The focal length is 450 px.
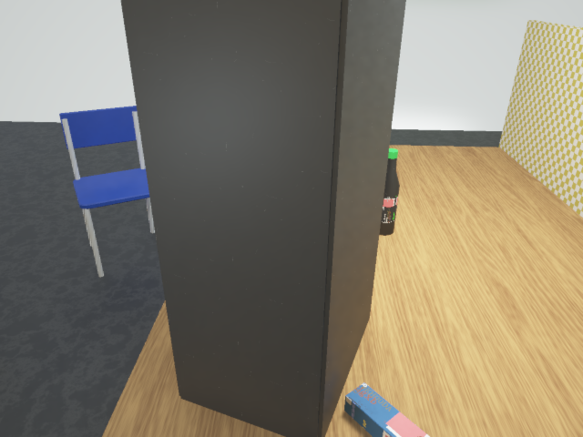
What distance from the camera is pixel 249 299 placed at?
57.8 centimetres

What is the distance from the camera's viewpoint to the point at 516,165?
1712mm

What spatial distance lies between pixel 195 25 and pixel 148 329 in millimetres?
1981

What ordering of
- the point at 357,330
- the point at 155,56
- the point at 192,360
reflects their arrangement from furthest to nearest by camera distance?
the point at 357,330, the point at 192,360, the point at 155,56

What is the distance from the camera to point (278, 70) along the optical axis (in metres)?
0.43

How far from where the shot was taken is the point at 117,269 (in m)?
2.64

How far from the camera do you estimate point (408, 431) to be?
641mm

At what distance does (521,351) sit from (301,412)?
0.46m

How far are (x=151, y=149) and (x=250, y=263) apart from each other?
0.591 feet

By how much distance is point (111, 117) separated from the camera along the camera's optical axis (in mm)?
2617

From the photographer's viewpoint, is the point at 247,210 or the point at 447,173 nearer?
the point at 247,210

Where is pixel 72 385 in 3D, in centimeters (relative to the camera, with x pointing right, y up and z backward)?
(-91.4, -69.7, -187.5)

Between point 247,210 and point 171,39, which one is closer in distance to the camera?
point 171,39

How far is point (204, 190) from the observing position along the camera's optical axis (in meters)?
0.53

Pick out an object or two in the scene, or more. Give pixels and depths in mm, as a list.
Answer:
- bottle (390,195): 1161 mm

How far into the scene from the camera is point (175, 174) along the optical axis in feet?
1.75

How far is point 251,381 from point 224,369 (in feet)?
0.15

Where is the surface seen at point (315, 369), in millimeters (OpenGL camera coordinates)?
(31, -197, -586)
